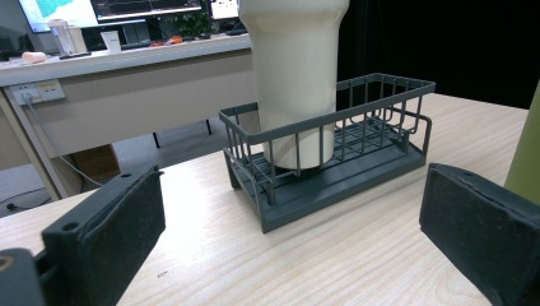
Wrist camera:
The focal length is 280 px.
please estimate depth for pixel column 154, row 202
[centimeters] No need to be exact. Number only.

9

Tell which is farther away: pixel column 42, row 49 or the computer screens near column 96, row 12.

pixel column 42, row 49

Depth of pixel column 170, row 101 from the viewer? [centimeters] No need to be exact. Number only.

144

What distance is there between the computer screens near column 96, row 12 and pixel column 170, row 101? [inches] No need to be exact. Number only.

25

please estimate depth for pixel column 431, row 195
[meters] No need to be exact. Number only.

0.09

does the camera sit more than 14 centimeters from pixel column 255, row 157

yes

